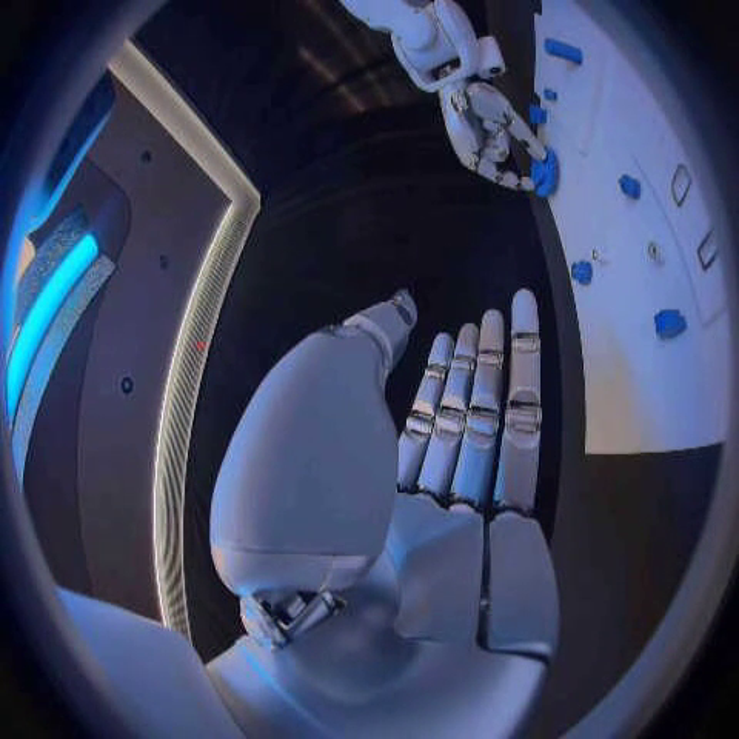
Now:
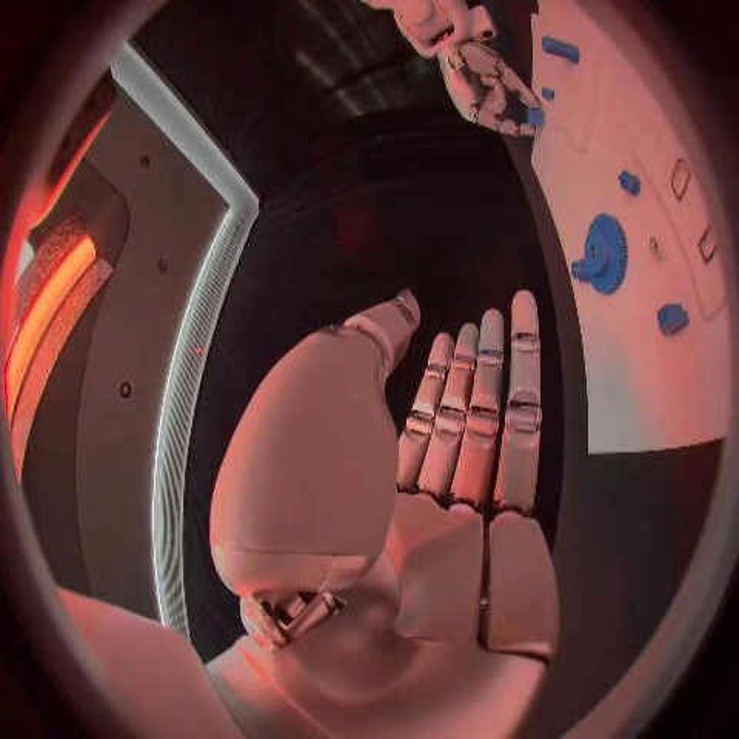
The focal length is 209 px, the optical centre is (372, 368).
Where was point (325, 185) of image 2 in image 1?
[326, 182]
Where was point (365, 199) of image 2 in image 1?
[366, 197]
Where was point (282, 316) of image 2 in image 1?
[283, 314]
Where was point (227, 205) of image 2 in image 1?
[228, 201]
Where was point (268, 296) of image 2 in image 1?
[269, 293]
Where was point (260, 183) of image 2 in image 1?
[262, 180]
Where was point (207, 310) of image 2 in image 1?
[207, 307]
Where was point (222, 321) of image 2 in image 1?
[223, 318]
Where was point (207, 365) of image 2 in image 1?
[207, 363]
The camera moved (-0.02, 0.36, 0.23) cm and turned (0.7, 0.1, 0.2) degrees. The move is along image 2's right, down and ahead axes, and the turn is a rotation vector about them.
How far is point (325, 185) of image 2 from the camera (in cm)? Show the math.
In image 1: (326, 182)
Lens distortion: too large to triangulate
Depth ≈ 93.2 cm
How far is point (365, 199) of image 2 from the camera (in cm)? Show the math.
In image 1: (366, 197)
Lens distortion: too large to triangulate
Depth ≈ 77.5 cm
